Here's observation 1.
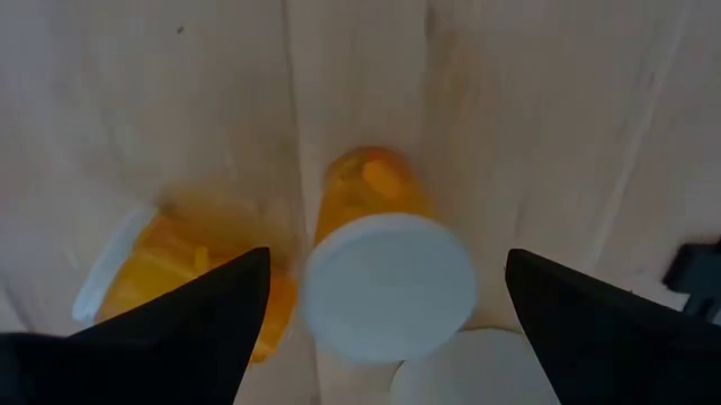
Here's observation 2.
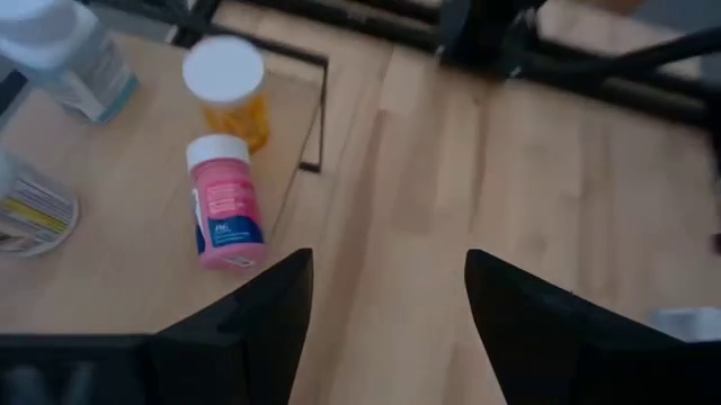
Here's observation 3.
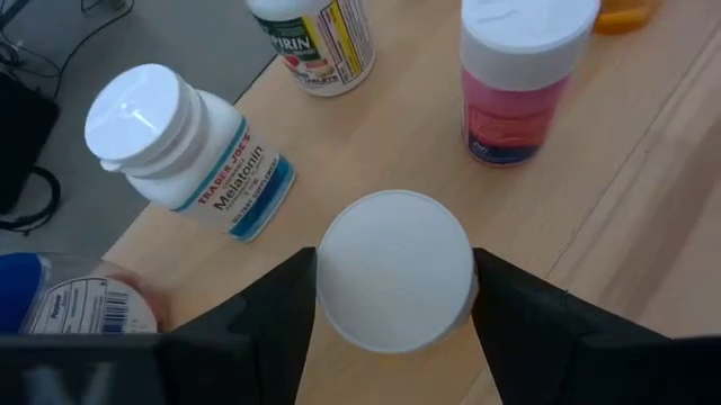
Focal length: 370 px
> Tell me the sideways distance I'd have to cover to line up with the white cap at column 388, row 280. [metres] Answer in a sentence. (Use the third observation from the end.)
That's 0.004 meters to the left.
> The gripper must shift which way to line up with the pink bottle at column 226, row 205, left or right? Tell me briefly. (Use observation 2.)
Left, judging by the image.
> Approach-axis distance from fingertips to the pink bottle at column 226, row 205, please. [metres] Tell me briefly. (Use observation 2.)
Estimated 0.099 meters.
